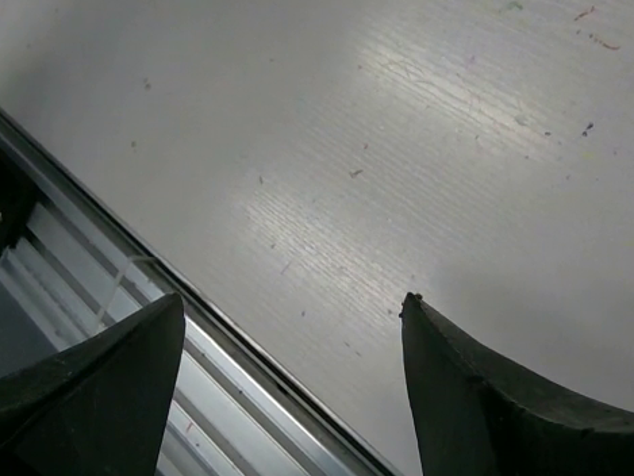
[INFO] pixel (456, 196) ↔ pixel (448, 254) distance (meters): 0.03
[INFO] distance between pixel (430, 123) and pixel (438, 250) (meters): 0.06
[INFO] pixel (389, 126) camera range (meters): 0.27
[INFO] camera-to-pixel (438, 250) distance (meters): 0.26
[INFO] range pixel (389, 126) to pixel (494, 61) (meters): 0.06
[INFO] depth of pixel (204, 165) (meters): 0.32
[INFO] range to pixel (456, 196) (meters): 0.25
